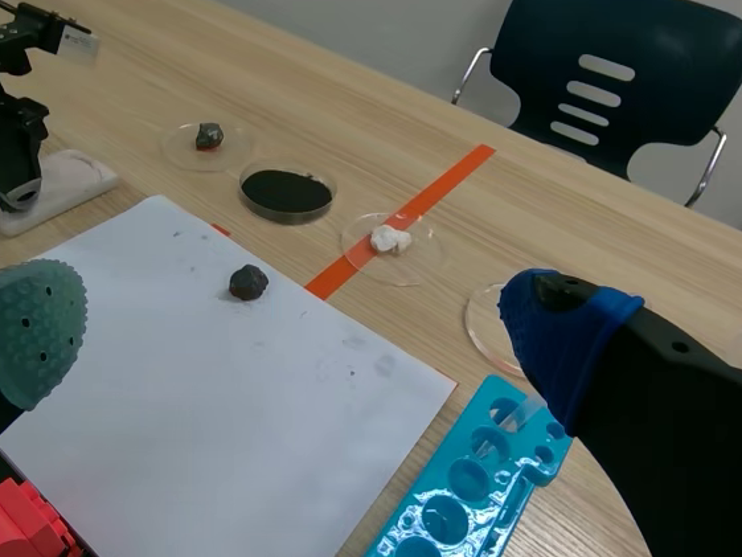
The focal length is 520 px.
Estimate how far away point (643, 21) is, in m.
0.891
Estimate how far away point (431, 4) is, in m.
1.058
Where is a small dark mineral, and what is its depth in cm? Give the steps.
Position in the image: (247, 283)
Opposite edges: (238, 298), (258, 268)
Apparent size = sqrt((258 - 238)^2 + (298 - 268)^2) = 36 px
Actual size: about 2.6 cm
Distance from the camera = focal length * actual size / apparent size = 520 * 2.6 / 36 = 37.6 cm
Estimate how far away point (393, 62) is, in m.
1.168
